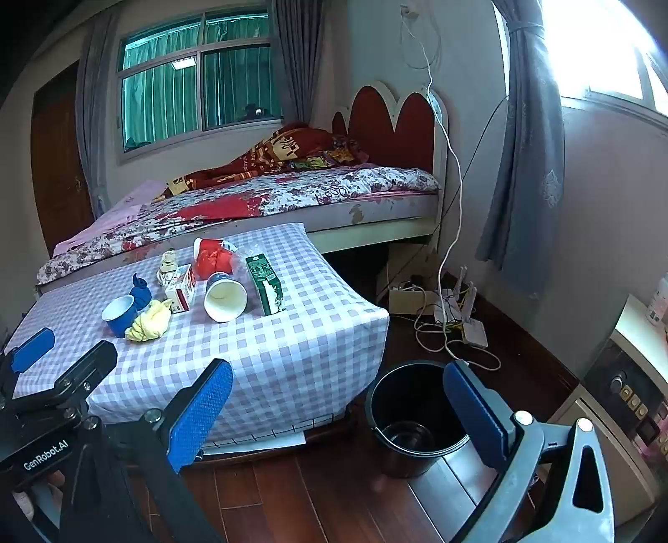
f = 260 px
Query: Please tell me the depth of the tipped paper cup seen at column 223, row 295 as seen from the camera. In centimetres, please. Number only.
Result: 38.5
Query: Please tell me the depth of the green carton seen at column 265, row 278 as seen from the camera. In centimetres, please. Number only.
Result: 40.5
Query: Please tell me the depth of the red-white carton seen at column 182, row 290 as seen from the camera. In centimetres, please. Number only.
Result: 40.8
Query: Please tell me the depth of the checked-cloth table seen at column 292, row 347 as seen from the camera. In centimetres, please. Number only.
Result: 36.2
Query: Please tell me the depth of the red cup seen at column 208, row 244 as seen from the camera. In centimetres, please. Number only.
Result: 56.2
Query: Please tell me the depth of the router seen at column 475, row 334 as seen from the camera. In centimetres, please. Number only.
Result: 88.9
